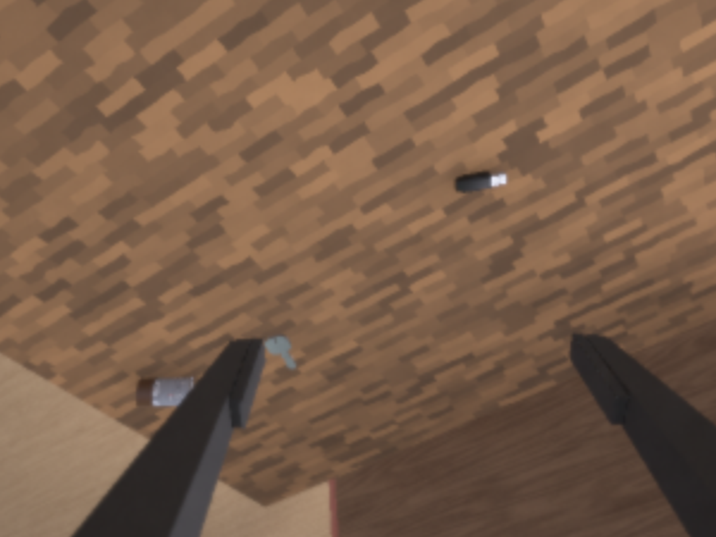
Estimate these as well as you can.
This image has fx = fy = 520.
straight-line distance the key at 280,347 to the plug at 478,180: 0.252 metres
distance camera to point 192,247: 0.433 metres
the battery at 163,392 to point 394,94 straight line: 0.360 metres
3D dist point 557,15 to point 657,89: 0.105 metres
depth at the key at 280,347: 0.520 metres
